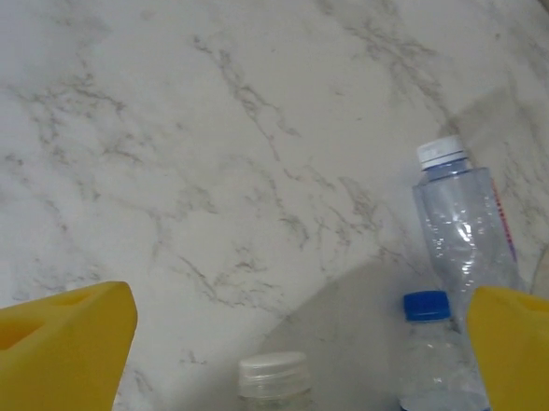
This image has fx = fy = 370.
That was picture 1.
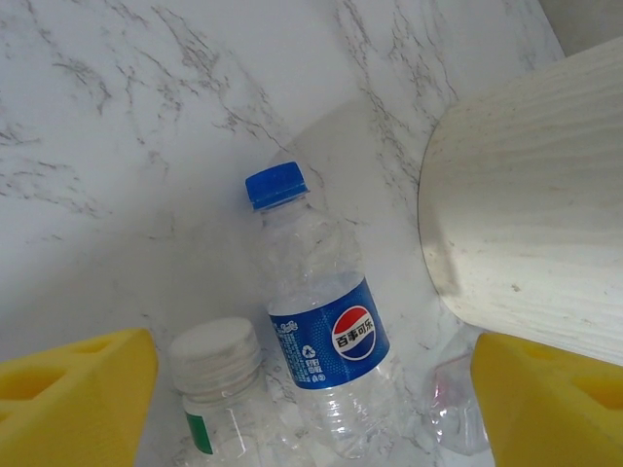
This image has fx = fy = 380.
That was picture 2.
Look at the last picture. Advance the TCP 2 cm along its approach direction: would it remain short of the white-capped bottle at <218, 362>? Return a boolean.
True
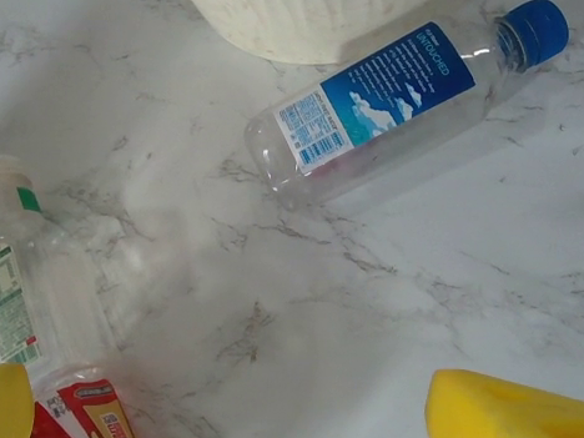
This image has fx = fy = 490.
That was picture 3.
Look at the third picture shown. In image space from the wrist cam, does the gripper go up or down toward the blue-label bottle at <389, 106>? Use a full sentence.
In the wrist camera image, pointing straight at the blue-label bottle at <389, 106> requires the gripper to move up.
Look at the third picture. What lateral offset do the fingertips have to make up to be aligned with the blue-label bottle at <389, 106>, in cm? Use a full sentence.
I need to move sideways to line up with the blue-label bottle at <389, 106>, and the move is 8 cm right.
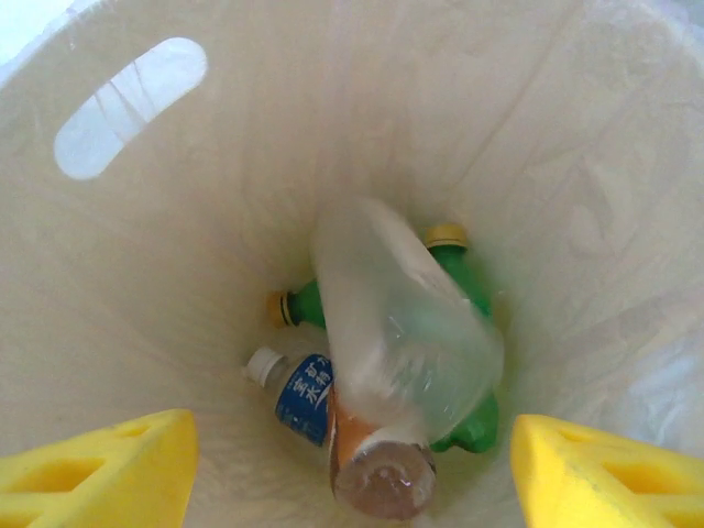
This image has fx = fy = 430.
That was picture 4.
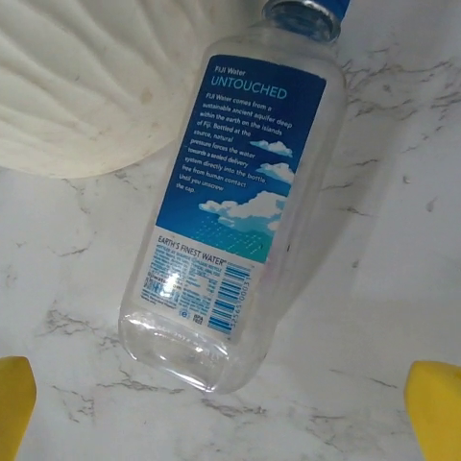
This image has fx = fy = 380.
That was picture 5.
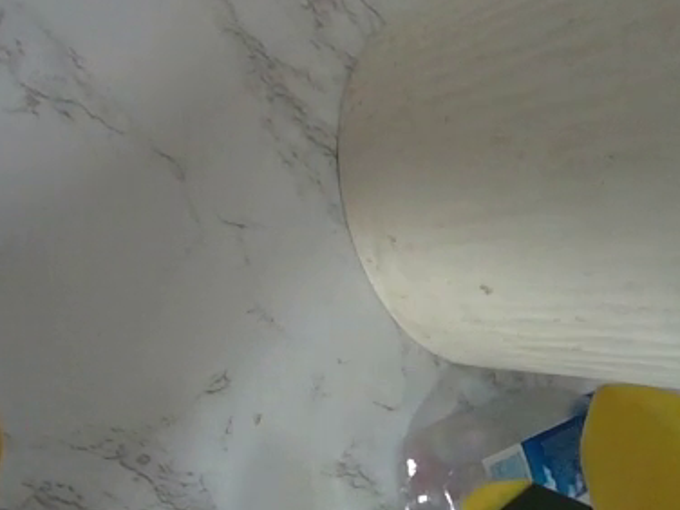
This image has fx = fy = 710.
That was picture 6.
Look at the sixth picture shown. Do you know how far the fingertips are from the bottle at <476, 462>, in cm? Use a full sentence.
The Euclidean distance from the gripper fingertips to the bottle at <476, 462> is 28 cm.
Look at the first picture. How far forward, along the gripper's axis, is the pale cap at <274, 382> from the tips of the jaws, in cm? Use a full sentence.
The forward distance from the fingertips along the gripper's axis to the pale cap at <274, 382> is 5 cm.
